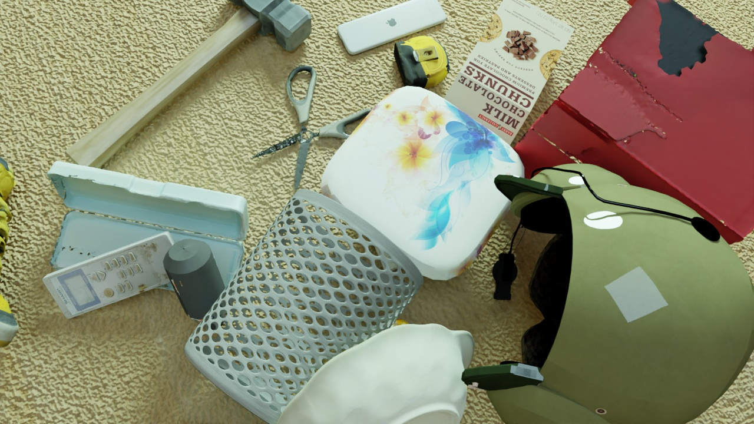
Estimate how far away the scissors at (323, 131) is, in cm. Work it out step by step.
Edge pixels: (316, 73), (252, 157)
Physical span across the line of sight ~ 12.8 cm
Span in pixels = sqrt((316 - 252)**2 + (157 - 73)**2) = 106 px
Focal length ~ 540 px
Distance = focal length * physical span / span in pixels = 540 * 12.8 / 106 = 65.2 cm
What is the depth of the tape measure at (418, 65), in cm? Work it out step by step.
Edge pixels: (395, 61), (449, 61)
Physical span across the line of sight ~ 6.8 cm
Span in pixels = 449 - 395 = 54 px
Distance = focal length * physical span / span in pixels = 540 * 6.8 / 54 = 68.0 cm
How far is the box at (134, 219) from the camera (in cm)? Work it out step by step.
Edge pixels: (63, 217), (247, 233)
Physical span across the line of sight ~ 19.2 cm
Span in pixels = sqrt((247 - 63)**2 + (233 - 217)**2) = 185 px
Distance = focal length * physical span / span in pixels = 540 * 19.2 / 185 = 56.0 cm
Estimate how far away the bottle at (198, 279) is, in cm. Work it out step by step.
Edge pixels: (176, 242), (209, 310)
Physical span across the line of sight ~ 7.6 cm
Span in pixels = sqrt((209 - 176)**2 + (310 - 242)**2) = 76 px
Distance = focal length * physical span / span in pixels = 540 * 7.6 / 76 = 54.0 cm
